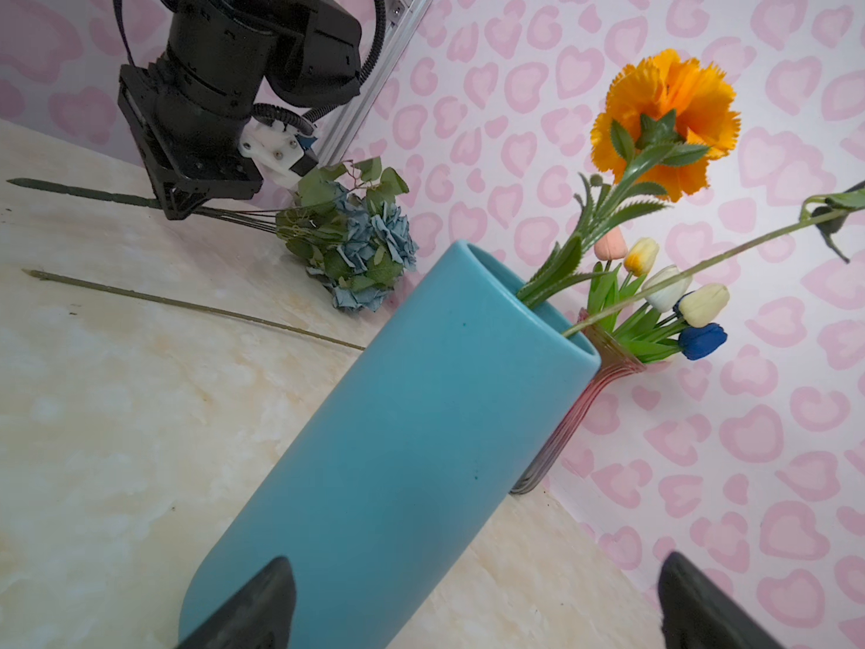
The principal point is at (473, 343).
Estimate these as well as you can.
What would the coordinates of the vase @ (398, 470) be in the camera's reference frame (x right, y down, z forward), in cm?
(-2.6, 3.7, 13.5)
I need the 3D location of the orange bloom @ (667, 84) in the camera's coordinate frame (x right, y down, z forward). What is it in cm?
(10.6, -13.9, 21.6)
